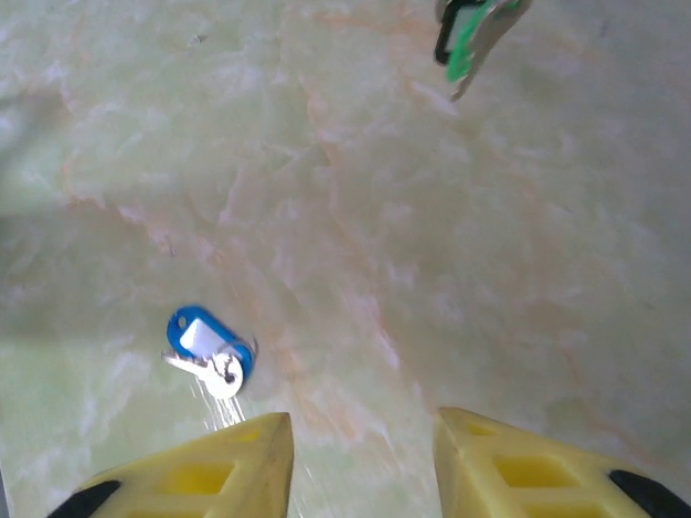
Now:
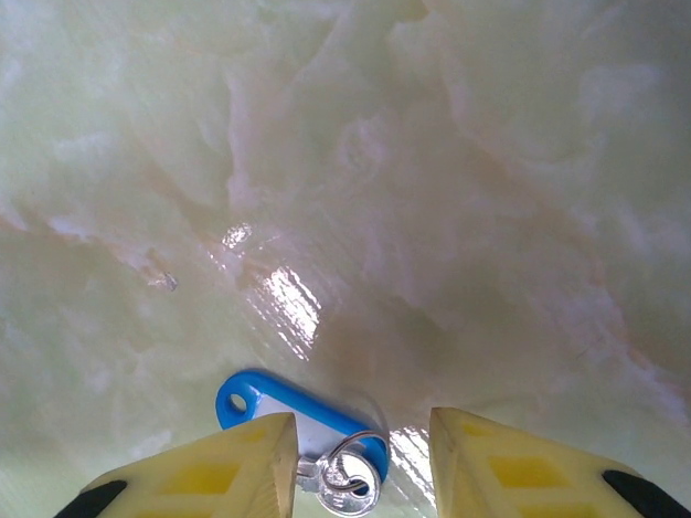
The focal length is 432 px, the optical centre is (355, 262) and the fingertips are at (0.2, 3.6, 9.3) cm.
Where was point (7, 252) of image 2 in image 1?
[86, 218]
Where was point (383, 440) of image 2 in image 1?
[252, 354]
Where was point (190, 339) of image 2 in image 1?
[168, 284]
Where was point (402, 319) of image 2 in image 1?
[281, 293]
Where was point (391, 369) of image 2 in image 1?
[268, 317]
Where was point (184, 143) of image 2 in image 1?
[207, 188]
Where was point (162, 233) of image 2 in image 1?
[178, 227]
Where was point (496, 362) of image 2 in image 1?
[318, 323]
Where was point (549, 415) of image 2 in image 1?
[337, 356]
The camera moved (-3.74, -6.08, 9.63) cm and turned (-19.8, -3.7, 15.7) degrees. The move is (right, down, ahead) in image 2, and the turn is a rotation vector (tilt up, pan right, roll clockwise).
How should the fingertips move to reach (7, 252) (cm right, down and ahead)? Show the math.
Same point in image 1: (86, 218)
Lens distortion: small
Corrected for the turn = (86, 218) rotated by (19.8, 3.7, -15.7) degrees = (84, 139)
Shift in y = 139 − 252 = -113 px
Pixels from centre = 139 − 262 = -123 px
Depth = (focal length × move down − pixels from centre × move ahead) ÷ shift = (432 × (-6.08) − (-123) × 9.63) ÷ (-113) = (-2626.56 − (-1184.49)) ÷ (-113) = -1442.07 ÷ (-113) = 12.8 cm
Right of the camera ≈ -10.5 cm
Down from the camera ≈ -0.3 cm
Offset = (right, down, depth) − fingertips = (-10.5, -0.3, 12.8) − (0.2, 3.6, 9.3) = (-10.7, -3.9, 3.5) cm
Between the fingers? no
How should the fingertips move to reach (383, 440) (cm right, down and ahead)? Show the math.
Same point in image 1: (252, 354)
Lens distortion: small
Corrected for the turn = (252, 354) rotated by (19.8, 3.7, -15.7) degrees = (291, 225)
Shift in y = 225 − 440 = -215 px
Pixels from centre = 225 − 262 = -37 px
Depth = (focal length × move down − pixels from centre × move ahead) ÷ shift = (432 × (-6.08) − (-37) × 9.63) ÷ (-215) = (-2626.56 − (-356.31)) ÷ (-215) = -2270.25 ÷ (-215) = 10.6 cm
Right of the camera = (x − centre x) × depth ÷ focal length = (383 − 355) × 10.6 ÷ 432 = 0.7 cm
Down from the camera = (y − centre y) × depth ÷ focal length = (440 − 262) × 10.6 ÷ 432 = 4.4 cm
Offset = (right, down, depth) − fingertips = (0.7, 4.4, 10.6) − (0.2, 3.6, 9.3) = (0.5, 0.8, 1.3) cm
Between the fingers? maybe
